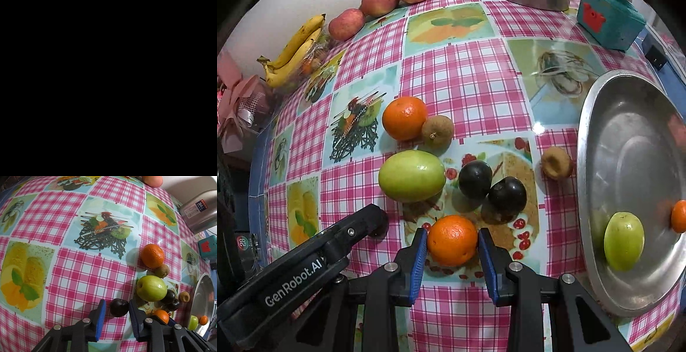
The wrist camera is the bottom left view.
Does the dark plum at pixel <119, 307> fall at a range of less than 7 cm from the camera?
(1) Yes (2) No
(2) No
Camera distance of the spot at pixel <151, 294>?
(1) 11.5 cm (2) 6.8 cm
(1) 11.5 cm
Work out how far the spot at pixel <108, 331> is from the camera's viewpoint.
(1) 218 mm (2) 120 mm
(2) 120 mm
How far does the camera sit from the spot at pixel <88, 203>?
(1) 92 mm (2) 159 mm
(2) 159 mm
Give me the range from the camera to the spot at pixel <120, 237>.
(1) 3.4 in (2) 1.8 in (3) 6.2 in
(3) 6.2 in
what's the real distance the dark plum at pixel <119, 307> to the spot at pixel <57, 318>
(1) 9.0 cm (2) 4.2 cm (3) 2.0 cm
(1) 9.0 cm
